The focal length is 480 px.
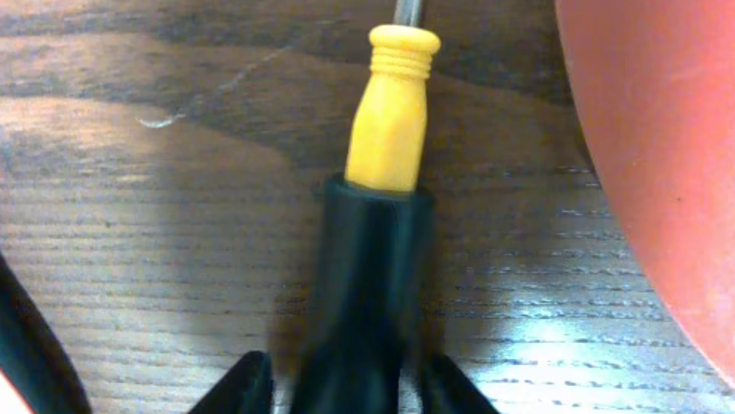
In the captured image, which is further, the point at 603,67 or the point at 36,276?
the point at 36,276

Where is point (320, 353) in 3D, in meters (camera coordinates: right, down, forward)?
(-0.008, 0.025, 0.082)

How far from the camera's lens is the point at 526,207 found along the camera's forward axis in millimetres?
88

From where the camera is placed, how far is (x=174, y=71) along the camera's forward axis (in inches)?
3.48

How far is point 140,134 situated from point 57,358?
5.7 cm

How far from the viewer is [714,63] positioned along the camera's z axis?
0.226 ft

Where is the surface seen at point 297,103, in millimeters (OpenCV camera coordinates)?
(-13, -19, 87)

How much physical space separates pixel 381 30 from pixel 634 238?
51 mm

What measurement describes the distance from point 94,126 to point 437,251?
71 millimetres

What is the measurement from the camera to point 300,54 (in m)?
0.085

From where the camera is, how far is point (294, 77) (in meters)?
0.086

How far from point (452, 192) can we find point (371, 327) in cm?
2.8

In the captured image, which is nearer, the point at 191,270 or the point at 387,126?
the point at 387,126

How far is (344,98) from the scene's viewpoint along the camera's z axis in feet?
0.283

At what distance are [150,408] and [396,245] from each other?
0.076 meters

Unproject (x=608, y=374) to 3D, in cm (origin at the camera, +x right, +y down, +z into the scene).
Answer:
(4.7, 3.2, 9.4)

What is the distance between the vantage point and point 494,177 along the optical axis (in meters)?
0.087

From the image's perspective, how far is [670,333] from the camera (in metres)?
0.091

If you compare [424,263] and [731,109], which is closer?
[731,109]

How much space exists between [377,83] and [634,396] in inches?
3.09

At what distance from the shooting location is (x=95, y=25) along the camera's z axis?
88 mm
